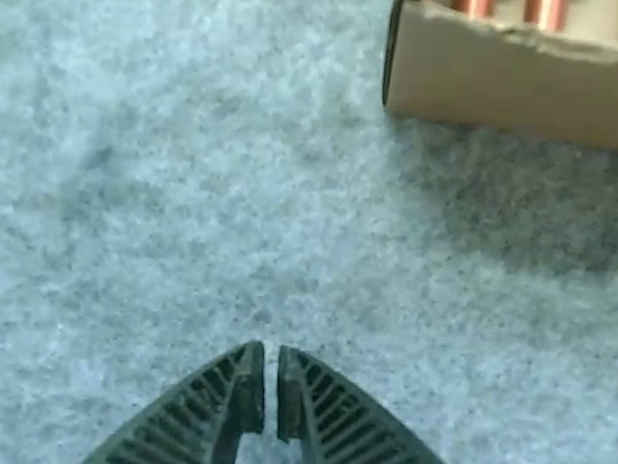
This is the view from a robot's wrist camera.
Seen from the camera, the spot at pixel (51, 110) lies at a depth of 15 cm.
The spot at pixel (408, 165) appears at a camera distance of 14 cm.
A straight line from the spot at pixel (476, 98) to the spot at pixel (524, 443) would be 8 cm long.
